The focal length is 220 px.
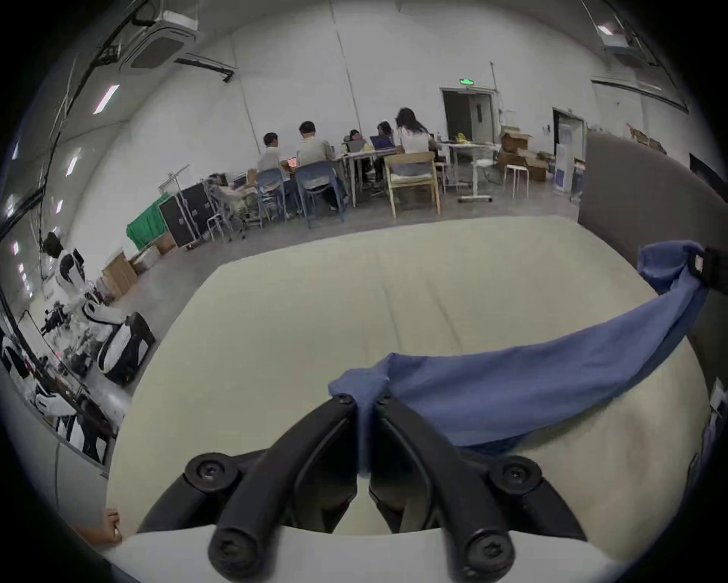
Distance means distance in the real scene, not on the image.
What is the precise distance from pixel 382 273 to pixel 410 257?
0.12 meters

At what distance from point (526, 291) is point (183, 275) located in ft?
12.91

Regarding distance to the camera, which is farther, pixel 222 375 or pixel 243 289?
pixel 243 289

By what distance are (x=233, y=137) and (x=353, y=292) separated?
6195 mm

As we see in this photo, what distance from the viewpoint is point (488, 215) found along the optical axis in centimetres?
205.4

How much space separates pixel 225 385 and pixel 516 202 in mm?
3396

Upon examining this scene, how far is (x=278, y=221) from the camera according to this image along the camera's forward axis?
10.992 feet

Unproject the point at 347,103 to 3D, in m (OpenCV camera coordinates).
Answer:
(-0.384, -4.352, 3.710)

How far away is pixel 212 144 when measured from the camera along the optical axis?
396.3cm

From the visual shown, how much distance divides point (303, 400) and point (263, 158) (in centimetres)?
315.2

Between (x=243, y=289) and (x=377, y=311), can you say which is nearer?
(x=377, y=311)

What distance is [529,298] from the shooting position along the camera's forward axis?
45.2 cm

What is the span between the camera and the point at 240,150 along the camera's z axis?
422.1cm

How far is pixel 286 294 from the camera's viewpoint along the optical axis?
677mm

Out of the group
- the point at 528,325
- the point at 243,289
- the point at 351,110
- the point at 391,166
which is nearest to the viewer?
the point at 528,325

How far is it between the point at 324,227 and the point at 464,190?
225.8cm

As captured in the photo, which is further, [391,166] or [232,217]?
[232,217]

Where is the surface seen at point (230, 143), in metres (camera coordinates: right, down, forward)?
(-3.494, -3.894, 4.047)

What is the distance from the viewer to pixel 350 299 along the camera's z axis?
59.3 centimetres

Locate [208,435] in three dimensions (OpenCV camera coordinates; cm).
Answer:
(-34.3, 31.6, 32.4)

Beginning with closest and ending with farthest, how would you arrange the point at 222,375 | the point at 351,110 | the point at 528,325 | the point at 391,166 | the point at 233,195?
the point at 528,325 < the point at 222,375 < the point at 391,166 < the point at 233,195 < the point at 351,110

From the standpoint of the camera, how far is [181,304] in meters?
1.89

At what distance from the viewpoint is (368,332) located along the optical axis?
1.607ft
